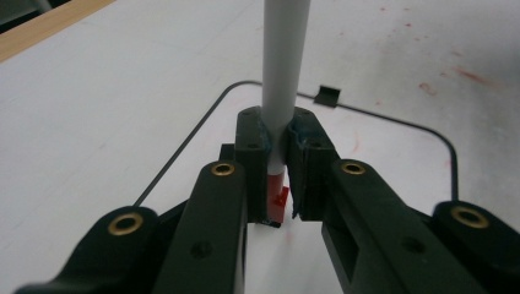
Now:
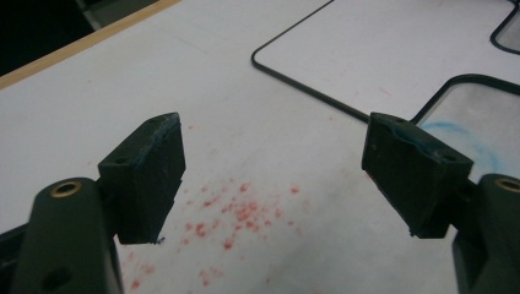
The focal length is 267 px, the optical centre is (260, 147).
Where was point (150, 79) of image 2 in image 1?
out of view
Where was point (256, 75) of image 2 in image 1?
out of view
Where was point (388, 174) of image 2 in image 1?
on the gripper
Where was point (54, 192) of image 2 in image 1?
on the gripper
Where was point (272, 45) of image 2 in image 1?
out of view
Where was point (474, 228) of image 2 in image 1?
on the gripper
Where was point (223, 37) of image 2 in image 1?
out of view
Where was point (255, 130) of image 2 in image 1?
out of view
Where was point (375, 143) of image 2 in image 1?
on the gripper
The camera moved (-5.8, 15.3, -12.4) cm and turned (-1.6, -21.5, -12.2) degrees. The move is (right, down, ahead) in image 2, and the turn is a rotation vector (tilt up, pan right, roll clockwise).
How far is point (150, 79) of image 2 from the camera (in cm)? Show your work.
In image 1: out of view, so can't triangulate
Estimated depth ≈ 27.0 cm
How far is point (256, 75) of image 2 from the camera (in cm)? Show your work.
In image 1: out of view, so can't triangulate
Estimated depth ≈ 24.4 cm
